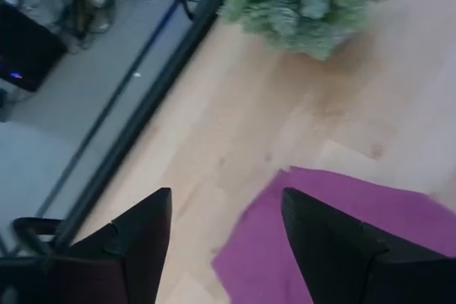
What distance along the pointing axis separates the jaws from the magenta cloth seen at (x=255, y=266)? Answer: 9.0 centimetres
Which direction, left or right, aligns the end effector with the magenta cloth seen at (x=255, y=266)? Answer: right
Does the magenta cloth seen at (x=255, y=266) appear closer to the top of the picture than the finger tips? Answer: no
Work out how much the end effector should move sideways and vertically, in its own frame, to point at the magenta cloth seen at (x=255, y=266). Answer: right by 3.3 centimetres, down by 11.5 centimetres
